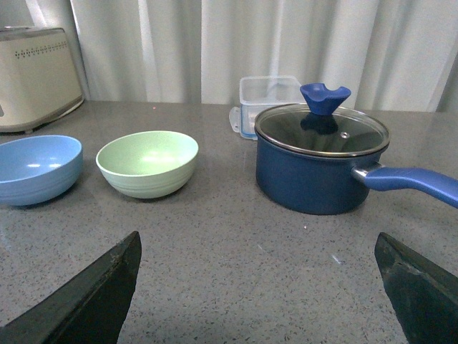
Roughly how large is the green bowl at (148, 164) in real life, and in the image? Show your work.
Real size ≈ 12.2 cm
Edges: (97, 164), (195, 164)
Apparent size = 195 − 97 = 98 px
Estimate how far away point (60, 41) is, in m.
0.64
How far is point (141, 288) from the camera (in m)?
0.26
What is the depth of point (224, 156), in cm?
48.5
